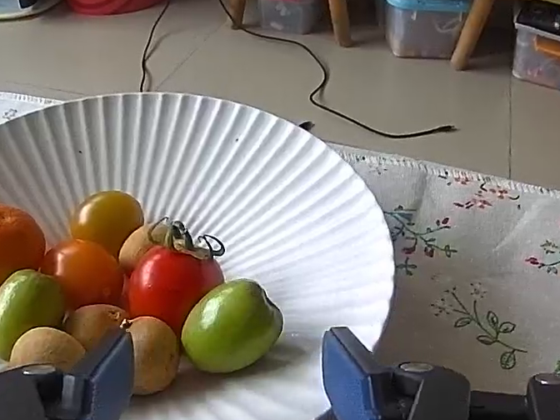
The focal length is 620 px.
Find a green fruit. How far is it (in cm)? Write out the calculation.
Pixel: (234, 324)
Opposite edges: (191, 359), (268, 298)
Size in pixels = √((268 − 191)² + (359 − 298)²) = 98 px
Physical size ≈ 3.1 cm
Depth = focal length × physical size ÷ size in pixels = 620 × 3.1 ÷ 98 = 19.6 cm
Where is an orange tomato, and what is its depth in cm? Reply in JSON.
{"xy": [82, 268], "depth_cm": 22.4}
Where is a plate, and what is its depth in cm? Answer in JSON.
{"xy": [299, 222], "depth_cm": 24.4}
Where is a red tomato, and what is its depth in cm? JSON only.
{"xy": [170, 279], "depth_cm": 20.6}
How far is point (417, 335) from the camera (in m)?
0.227
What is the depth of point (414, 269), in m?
0.252
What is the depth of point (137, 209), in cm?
25.1
